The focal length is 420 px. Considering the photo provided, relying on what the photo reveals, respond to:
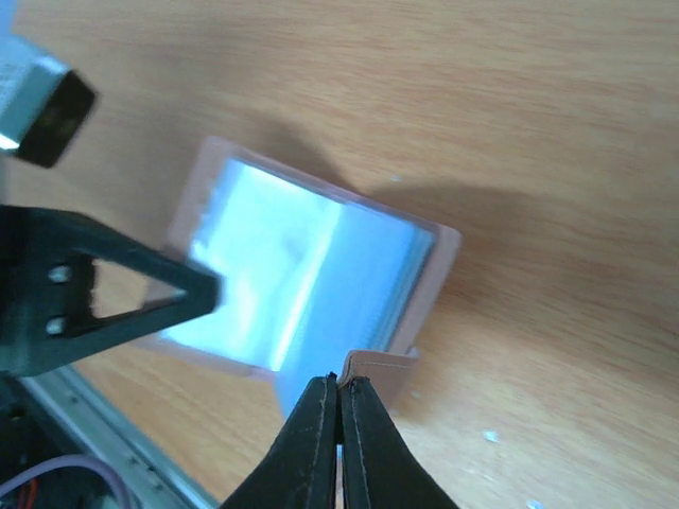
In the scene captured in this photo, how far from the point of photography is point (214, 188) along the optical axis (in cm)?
19.4

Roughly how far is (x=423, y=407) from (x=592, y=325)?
7.5 cm

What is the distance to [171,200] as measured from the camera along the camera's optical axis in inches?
10.72

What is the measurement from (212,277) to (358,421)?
0.453ft

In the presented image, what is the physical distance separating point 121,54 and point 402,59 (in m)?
0.235

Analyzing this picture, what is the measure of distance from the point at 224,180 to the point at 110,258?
0.059m

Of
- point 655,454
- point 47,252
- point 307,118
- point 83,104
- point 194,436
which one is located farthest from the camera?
point 194,436

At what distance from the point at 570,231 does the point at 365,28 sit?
0.459 ft

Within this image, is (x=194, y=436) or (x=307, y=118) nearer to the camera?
(x=307, y=118)

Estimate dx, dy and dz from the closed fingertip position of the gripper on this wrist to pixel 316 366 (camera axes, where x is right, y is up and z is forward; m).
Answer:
(-0.009, -0.014, 0.078)

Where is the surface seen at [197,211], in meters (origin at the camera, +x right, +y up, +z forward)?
(-0.064, 0.019, 0.193)

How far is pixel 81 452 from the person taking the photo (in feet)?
0.961

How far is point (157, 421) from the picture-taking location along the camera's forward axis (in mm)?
263

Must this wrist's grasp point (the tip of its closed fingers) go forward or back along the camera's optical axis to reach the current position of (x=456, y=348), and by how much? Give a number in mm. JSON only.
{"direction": "forward", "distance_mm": 81}

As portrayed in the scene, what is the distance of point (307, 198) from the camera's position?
0.195 m

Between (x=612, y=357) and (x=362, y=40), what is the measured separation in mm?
180

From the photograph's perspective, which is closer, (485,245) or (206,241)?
(485,245)

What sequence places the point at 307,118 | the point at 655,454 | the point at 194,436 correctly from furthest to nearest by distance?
1. the point at 194,436
2. the point at 307,118
3. the point at 655,454

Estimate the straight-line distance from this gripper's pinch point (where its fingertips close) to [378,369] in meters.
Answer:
0.014

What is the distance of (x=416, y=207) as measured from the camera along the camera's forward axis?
0.623 ft

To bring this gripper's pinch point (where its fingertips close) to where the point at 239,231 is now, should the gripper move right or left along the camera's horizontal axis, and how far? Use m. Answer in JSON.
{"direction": "left", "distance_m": 0.046}

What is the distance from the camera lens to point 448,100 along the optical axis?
0.612 ft

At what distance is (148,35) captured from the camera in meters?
0.301

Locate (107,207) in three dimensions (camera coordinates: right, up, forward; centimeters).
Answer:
(-17.0, 3.3, 30.7)

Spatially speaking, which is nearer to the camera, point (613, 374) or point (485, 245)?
point (613, 374)

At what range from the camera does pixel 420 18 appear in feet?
0.644

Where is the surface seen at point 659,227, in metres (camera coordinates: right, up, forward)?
(0.113, 0.008, 0.145)
